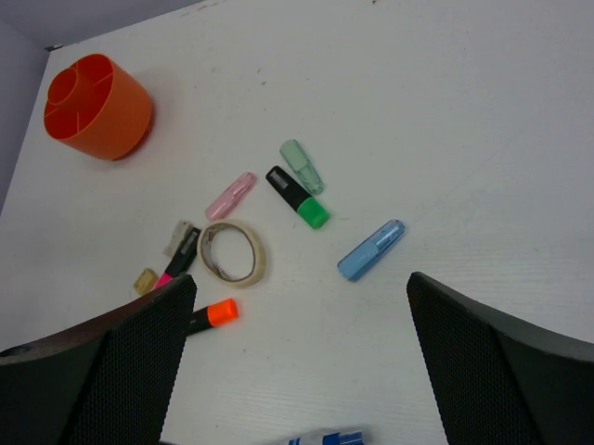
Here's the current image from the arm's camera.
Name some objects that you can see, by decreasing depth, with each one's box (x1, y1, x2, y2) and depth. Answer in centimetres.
1. orange plastic cup: [44, 54, 153, 160], 57.9 cm
2. gray eraser: [163, 220, 193, 258], 50.7 cm
3. pink highlighter: [205, 172, 257, 221], 49.0 cm
4. masking tape roll: [198, 219, 266, 288], 48.6 cm
5. light green highlighter: [279, 139, 324, 195], 46.8 cm
6. black and orange highlighter: [187, 299, 239, 336], 44.0 cm
7. black and green highlighter: [265, 166, 329, 229], 43.9 cm
8. blue highlighter: [338, 220, 405, 282], 39.3 cm

